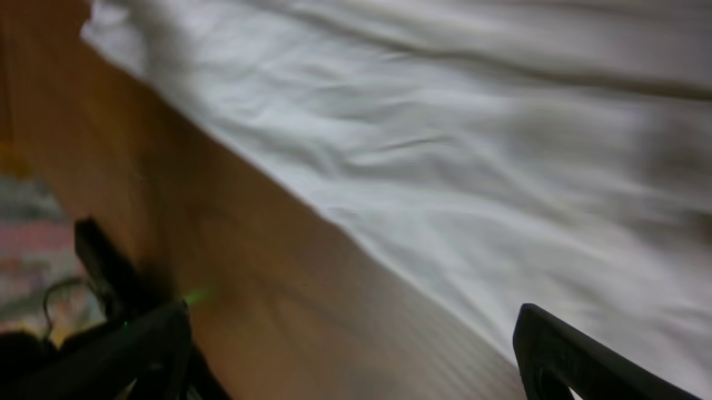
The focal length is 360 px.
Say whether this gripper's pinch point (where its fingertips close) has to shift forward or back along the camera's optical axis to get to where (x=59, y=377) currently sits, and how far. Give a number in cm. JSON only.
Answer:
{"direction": "back", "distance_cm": 3.7}

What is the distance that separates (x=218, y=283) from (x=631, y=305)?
0.31 meters

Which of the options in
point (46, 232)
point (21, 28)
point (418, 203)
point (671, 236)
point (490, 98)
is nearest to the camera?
point (671, 236)

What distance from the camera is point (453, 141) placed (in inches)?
6.28

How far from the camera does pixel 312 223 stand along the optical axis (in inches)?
9.62

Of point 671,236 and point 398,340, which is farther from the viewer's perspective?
point 398,340

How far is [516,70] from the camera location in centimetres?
13.9

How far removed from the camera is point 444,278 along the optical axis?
18.9 centimetres

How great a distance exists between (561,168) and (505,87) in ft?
0.12

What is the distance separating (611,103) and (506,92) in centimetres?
3.5

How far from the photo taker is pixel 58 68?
47.2 centimetres

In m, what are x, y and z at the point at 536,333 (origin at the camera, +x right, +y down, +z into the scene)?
(0.043, 0.032, 0.084)

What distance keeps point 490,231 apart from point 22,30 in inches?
27.67

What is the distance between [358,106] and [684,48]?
0.13 meters

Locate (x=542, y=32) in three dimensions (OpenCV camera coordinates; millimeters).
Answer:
(70, -61, 133)

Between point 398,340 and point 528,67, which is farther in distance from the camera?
point 398,340

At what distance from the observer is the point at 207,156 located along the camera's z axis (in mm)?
303

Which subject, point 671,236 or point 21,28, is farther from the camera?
point 21,28

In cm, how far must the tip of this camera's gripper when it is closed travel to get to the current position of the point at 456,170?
9.5

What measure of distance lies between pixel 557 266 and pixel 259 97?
19.9 cm

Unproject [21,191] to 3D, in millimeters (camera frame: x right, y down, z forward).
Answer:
(-709, -15, 766)

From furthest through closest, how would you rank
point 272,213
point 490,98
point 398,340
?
point 272,213 → point 398,340 → point 490,98

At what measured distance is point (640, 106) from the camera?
0.12m

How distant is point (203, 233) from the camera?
33.4 centimetres

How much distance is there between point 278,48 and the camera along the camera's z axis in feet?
0.72

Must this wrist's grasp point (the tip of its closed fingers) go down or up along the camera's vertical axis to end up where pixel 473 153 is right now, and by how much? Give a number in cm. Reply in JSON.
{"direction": "up", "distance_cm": 5.4}

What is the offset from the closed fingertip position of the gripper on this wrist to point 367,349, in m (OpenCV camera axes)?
(0.010, 0.065, 0.142)
